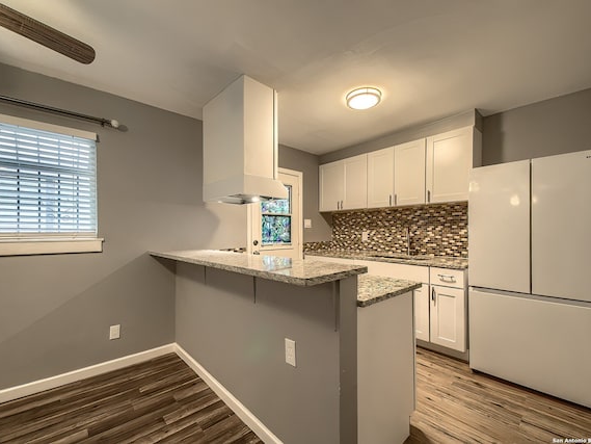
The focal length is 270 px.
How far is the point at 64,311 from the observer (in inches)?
90.6

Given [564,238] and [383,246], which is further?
[383,246]

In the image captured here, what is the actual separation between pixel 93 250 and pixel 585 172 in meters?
3.83

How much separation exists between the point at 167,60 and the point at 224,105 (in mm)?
490

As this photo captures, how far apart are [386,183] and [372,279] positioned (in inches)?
76.5

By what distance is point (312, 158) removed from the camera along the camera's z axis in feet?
13.8

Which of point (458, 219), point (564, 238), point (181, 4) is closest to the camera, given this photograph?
point (181, 4)

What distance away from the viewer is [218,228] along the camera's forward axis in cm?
317

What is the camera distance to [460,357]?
2529mm

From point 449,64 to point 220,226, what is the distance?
2651 mm

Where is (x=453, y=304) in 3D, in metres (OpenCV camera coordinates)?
(1.51, 0.78, 2.49)

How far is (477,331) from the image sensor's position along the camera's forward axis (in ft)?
7.40

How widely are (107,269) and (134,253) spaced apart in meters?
0.24

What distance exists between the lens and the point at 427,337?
2697 mm

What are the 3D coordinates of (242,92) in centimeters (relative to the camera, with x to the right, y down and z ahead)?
(-40, -101, 212)

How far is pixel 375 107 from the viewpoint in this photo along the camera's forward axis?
2649 mm

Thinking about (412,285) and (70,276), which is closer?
(412,285)

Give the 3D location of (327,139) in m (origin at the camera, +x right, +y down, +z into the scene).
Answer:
(0.44, -1.10, 3.60)

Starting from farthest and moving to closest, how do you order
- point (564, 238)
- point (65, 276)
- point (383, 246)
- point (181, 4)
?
point (383, 246)
point (65, 276)
point (564, 238)
point (181, 4)

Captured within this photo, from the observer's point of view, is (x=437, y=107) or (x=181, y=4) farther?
(x=437, y=107)

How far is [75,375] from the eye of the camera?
2.33 meters

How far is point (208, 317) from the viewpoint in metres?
2.26

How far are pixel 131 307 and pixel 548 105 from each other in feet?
14.2
